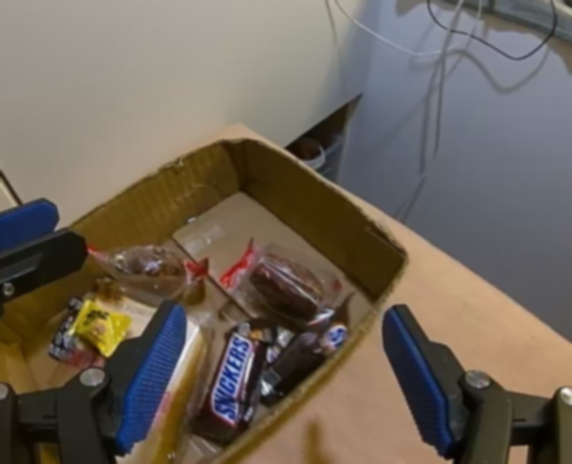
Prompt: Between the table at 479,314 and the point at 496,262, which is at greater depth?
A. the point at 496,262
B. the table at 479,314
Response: A.

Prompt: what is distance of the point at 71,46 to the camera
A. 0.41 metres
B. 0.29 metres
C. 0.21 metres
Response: C.

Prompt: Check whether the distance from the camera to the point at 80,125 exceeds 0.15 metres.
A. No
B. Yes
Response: B.

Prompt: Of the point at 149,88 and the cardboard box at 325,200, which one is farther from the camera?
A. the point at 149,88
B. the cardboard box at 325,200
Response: A.

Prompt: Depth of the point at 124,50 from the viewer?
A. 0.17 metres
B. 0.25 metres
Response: B.

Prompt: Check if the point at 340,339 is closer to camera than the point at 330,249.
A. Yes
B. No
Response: A.

